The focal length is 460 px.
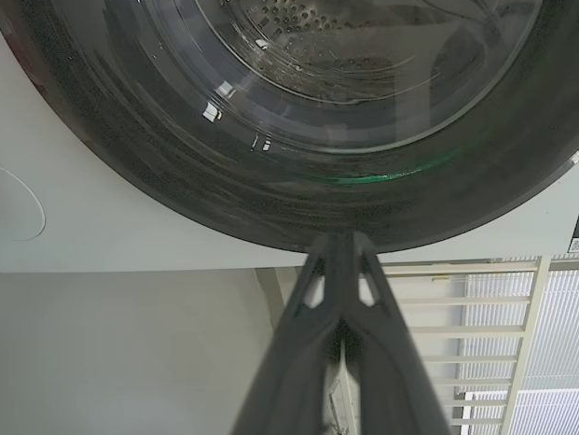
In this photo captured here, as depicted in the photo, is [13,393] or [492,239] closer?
[492,239]

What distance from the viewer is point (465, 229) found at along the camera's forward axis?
39.5cm

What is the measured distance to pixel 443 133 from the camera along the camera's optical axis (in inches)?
15.75

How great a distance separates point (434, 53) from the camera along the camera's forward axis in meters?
0.377

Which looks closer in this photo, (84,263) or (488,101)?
(488,101)

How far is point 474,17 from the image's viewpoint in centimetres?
34.7

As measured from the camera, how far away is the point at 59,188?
486mm

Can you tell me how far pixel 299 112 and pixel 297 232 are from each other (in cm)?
11.5

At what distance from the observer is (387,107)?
0.413 m

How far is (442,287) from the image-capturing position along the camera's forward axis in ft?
5.671

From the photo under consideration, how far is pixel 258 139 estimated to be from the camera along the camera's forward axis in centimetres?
43.7

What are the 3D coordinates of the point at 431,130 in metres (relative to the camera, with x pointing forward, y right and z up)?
(0.404, 0.132, 0.081)

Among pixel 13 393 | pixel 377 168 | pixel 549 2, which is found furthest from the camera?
pixel 13 393

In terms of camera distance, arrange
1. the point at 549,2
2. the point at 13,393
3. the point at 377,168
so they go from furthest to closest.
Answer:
the point at 13,393, the point at 377,168, the point at 549,2

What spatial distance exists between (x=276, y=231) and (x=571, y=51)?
0.291m

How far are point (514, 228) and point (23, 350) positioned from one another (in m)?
0.677

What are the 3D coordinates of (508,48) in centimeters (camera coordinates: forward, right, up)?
(34.4, 18.0, 13.9)

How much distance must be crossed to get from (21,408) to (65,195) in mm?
385

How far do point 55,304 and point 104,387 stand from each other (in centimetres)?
22.5

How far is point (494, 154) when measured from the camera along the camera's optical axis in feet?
1.236

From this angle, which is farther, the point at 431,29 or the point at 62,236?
the point at 62,236

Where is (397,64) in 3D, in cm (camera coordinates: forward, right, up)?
(39.2, 9.7, 13.7)

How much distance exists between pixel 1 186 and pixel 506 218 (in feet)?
1.667
